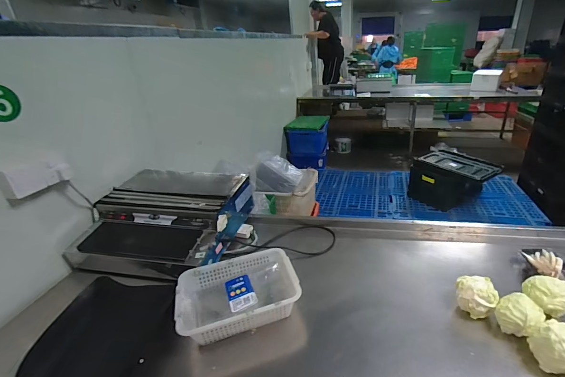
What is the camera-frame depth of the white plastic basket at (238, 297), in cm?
85.0
